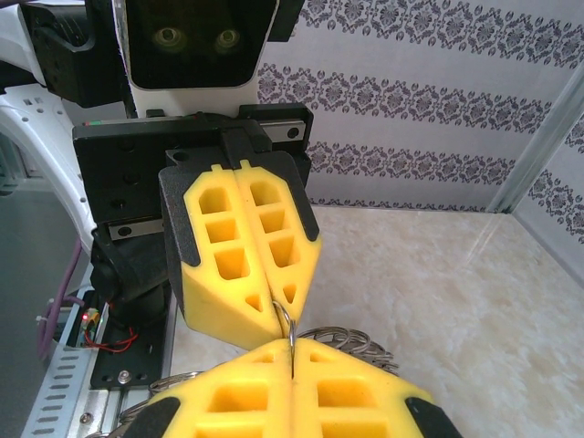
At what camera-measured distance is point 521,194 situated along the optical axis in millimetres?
828

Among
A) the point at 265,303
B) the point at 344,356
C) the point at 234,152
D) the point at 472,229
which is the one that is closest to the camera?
the point at 344,356

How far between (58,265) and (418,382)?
0.507 m

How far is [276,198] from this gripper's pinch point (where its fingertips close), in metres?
0.061

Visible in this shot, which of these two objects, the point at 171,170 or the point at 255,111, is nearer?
the point at 171,170

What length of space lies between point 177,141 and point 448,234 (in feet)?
2.212

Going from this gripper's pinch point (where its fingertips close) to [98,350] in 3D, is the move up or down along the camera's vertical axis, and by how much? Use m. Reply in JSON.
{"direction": "down", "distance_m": 0.112}

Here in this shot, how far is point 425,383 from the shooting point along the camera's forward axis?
45.1 cm

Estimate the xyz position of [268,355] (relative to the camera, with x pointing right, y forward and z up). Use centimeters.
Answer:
(-0.5, 8.2, -3.0)

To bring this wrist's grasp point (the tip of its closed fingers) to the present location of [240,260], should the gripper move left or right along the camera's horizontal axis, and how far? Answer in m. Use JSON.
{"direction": "left", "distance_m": 0.018}

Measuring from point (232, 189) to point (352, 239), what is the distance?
21.20 inches

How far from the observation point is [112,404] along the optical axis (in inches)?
14.62

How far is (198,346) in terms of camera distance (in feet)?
1.439

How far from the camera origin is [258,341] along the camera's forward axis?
0.375ft

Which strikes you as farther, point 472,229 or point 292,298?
point 472,229

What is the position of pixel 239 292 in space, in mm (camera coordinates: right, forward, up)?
(-16, 111, -22)

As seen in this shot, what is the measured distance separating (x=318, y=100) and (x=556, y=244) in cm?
57.8

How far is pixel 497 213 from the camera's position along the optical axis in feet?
2.624

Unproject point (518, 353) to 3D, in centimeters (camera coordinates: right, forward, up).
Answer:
(32.5, 51.0, -18.8)

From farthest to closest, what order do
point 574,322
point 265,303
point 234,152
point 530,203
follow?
point 530,203 → point 574,322 → point 234,152 → point 265,303

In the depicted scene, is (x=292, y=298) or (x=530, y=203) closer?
(x=292, y=298)

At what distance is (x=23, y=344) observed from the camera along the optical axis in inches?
15.90

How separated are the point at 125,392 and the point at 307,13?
570 mm

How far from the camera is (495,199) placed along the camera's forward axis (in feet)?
2.827

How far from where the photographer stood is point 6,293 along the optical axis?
1.472 feet

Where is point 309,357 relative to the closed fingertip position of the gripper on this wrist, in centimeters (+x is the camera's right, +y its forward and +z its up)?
(0.3, -1.2, 0.5)

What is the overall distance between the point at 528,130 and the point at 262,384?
876 mm
